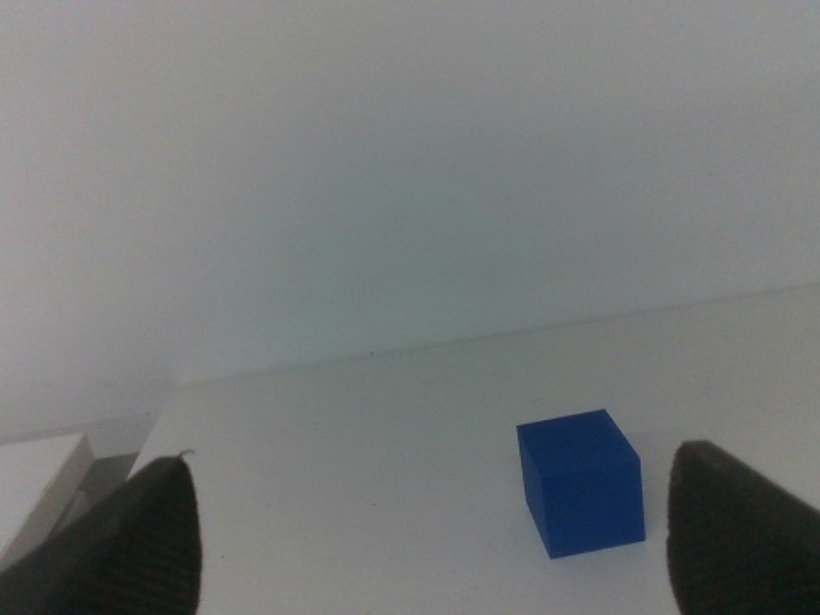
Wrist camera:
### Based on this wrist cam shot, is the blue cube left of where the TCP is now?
no

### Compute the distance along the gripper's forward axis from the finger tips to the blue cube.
~8.6 inches

